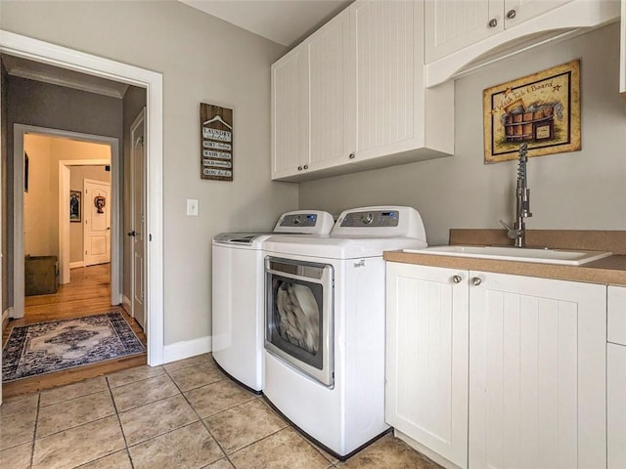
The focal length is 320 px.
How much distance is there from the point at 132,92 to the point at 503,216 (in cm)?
361

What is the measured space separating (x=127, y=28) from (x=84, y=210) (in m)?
6.42

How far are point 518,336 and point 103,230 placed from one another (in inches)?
347

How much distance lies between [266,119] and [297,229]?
3.47ft

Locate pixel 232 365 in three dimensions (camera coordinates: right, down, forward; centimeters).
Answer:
(-49, 80, 198)

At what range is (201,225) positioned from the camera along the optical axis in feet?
8.00

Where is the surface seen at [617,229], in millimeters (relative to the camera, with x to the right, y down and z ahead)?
(1228, -22, 1310)

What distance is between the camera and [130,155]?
3494mm

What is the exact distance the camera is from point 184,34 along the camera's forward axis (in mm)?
2350

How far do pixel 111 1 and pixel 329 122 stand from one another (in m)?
1.56

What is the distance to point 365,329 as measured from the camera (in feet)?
4.52

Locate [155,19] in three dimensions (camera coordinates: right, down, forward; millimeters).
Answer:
(-1083, -1479, 2229)

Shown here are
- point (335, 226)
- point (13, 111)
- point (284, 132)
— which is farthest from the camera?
point (13, 111)

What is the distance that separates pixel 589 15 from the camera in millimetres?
1152

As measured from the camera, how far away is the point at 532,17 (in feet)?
4.10

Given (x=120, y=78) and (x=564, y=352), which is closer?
(x=564, y=352)

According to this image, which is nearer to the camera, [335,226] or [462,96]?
[462,96]

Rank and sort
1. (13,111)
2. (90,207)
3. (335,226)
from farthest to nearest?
(90,207) → (13,111) → (335,226)

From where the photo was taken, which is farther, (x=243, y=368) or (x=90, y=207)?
(x=90, y=207)

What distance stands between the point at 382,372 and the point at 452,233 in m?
0.89

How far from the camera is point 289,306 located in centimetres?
163

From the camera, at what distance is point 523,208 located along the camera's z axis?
1459 millimetres

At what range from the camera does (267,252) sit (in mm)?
1723
